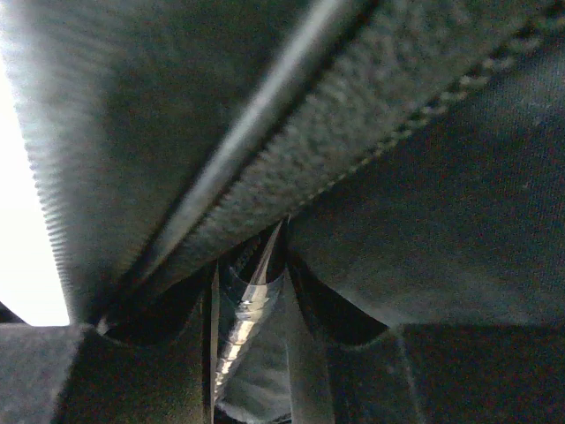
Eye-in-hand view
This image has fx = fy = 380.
Which is closer: point (x=494, y=256), point (x=320, y=352)?
[A] point (x=494, y=256) [B] point (x=320, y=352)
[B] point (x=320, y=352)
Is it point (x=493, y=283) or point (x=355, y=321) that's closer to the camera?
[A] point (x=355, y=321) [B] point (x=493, y=283)
[A] point (x=355, y=321)
Is point (x=435, y=318) nearer the camera than point (x=329, y=313) is?
[A] No [B] Yes
[A] No
In this picture, how far from the camera is point (x=208, y=304)?
[A] 5.0 cm [B] 9.1 cm [C] 30.2 cm [D] 16.5 cm
[B] 9.1 cm
What's the spatial distance between point (x=435, y=318) and point (x=355, y=321)?
[A] 14.1 cm [B] 3.4 cm [C] 6.9 cm
[C] 6.9 cm
dist point (x=493, y=283) to point (x=320, y=352)?
[A] 8.3 cm [B] 3.9 cm [C] 0.9 cm [D] 1.8 cm
[A] 8.3 cm
